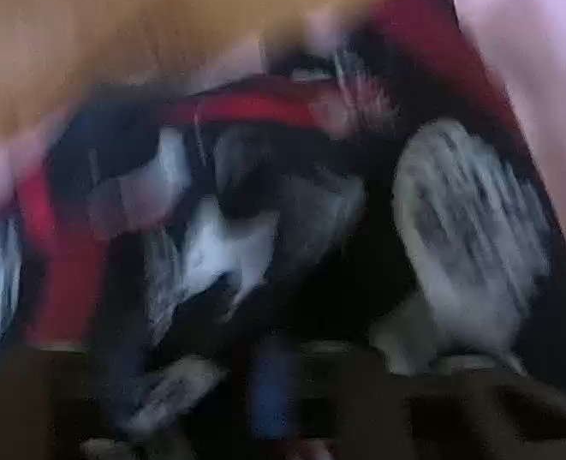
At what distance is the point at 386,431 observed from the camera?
76 millimetres

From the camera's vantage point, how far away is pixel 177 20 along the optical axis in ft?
0.819

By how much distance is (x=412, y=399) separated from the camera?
0.276 ft

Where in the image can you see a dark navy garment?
(291, 200)

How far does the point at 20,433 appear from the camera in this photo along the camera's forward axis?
0.068m

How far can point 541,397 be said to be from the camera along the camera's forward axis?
0.269ft

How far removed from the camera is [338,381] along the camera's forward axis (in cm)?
8.8
